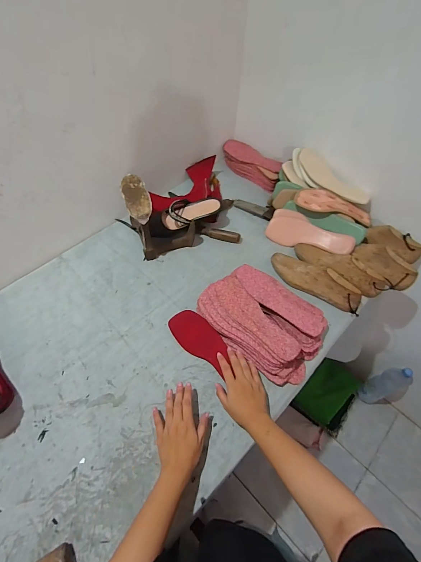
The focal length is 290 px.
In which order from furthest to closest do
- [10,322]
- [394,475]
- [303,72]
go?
1. [394,475]
2. [303,72]
3. [10,322]

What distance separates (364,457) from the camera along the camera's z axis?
1.22 m

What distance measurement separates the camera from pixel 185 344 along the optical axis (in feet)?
2.19

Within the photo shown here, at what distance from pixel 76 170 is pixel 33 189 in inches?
4.30

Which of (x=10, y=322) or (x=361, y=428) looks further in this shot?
(x=361, y=428)

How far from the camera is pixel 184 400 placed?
56.3cm

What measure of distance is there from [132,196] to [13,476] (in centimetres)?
61.1

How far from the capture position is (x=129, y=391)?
0.61 m

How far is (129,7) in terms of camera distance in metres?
0.61

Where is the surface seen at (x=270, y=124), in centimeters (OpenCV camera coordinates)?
(19.9, -51.5, 94.9)

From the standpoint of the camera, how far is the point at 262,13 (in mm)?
784

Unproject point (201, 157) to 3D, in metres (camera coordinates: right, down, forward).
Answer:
(-0.031, -0.436, 1.016)

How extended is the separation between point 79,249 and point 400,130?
902 millimetres

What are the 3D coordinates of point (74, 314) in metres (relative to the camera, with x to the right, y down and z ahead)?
(-0.337, 0.083, 0.714)

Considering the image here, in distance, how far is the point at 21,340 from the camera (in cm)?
67.1

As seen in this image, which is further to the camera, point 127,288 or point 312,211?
point 312,211

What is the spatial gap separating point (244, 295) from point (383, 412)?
112.0cm

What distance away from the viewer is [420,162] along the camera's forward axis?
2.334 feet

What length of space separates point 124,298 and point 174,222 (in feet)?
0.86

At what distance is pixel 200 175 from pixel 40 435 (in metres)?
0.85

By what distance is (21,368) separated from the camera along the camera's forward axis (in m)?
0.64

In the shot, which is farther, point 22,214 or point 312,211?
point 312,211

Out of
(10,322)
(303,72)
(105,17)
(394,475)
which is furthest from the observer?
(394,475)
